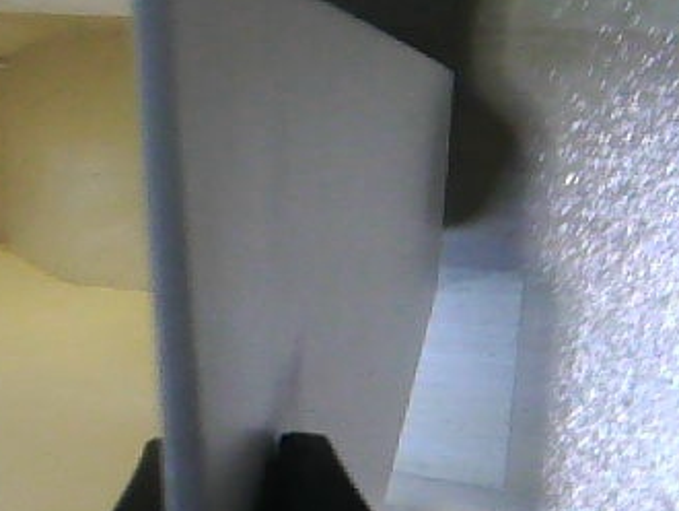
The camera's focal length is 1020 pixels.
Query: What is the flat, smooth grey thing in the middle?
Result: An upright panel
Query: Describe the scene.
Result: A pale grey upright panel, seen nearly edge-on, fills the middle of the view, with dark gripper fingertips at the bottom on either side of its near edge. To the left is a yellowish-beige area, and to the right is a bright, rough-textured surface. A strip of light grey-blue surface and a dark shadowy area are visible between the panel and the rough surface.
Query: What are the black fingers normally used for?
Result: Gripping objects
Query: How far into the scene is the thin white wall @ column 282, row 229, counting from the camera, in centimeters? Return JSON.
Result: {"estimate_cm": 11.7}
